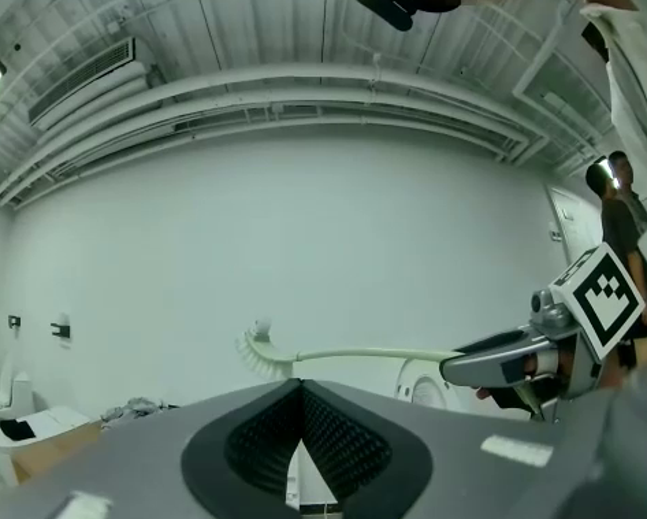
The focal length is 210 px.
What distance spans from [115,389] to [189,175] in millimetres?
1481

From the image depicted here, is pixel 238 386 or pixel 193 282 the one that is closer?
pixel 238 386

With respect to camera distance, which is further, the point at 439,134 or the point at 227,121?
the point at 439,134

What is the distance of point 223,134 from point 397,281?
1490mm

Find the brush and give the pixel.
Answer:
[363, 353]

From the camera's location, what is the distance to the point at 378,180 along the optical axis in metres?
1.33

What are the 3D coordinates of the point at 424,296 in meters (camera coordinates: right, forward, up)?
(0.580, 1.127, -0.200)

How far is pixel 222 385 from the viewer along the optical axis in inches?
33.59

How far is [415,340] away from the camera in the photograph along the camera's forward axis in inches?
41.14

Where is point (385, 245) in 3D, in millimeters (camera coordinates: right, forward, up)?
(353, 1188, 81)

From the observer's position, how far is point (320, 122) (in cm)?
130.9

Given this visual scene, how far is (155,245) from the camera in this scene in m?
1.03

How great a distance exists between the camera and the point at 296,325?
996mm

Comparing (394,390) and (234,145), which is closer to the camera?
(394,390)

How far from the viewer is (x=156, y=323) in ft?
2.95

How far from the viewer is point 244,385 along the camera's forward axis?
868 mm

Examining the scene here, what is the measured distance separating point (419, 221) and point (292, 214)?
2.580 ft

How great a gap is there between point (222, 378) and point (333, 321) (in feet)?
2.13
